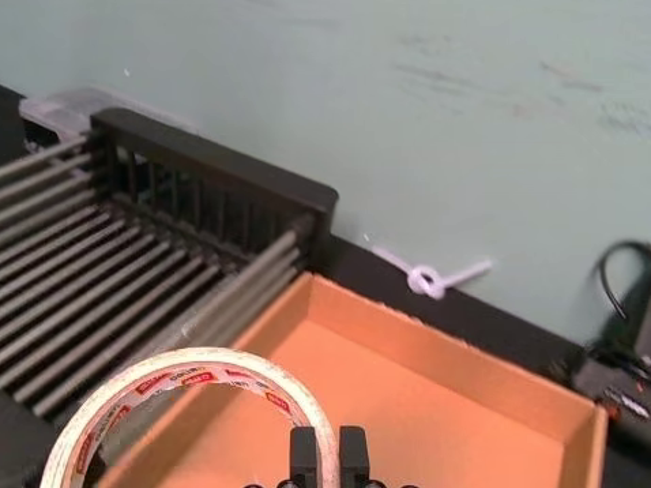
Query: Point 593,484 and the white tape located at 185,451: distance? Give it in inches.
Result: 8.3 inches
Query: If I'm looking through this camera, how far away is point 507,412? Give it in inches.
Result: 13.4 inches
